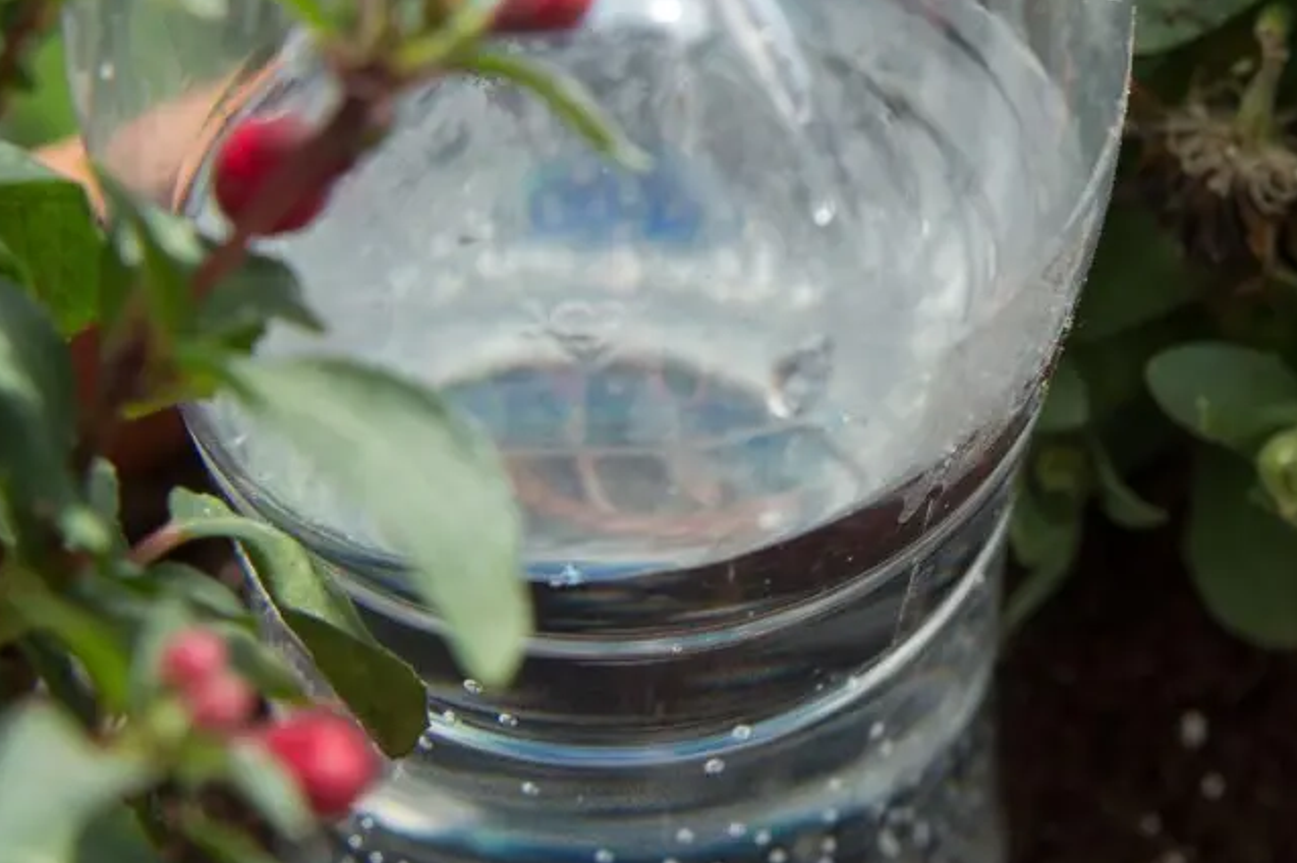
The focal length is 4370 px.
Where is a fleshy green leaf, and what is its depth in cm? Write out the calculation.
Position in the image: (408, 491)
Edge pixels: (292, 359), (528, 631)
Apparent size = √((528 − 292)² + (631 − 359)²) = 360 px
Physical size ≈ 2.5 cm
Depth = focal length × physical size ÷ apparent size = 4370 × 2.5 ÷ 360 = 30.3 cm
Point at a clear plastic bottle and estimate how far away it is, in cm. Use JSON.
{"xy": [699, 279], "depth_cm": 40.4}
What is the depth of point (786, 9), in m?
0.388
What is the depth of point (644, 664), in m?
0.409
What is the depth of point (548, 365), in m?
0.401
